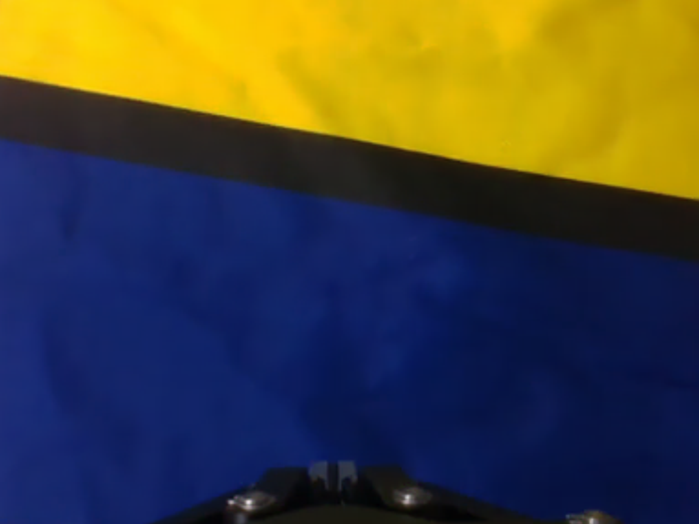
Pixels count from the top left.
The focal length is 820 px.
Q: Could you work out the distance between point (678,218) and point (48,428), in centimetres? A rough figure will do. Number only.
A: 28
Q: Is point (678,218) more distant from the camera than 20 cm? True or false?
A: True
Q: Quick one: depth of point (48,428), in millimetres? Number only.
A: 347
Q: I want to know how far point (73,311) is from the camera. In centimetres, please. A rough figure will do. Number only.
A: 35
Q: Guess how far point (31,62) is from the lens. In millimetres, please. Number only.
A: 348
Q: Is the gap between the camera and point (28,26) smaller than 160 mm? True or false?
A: False
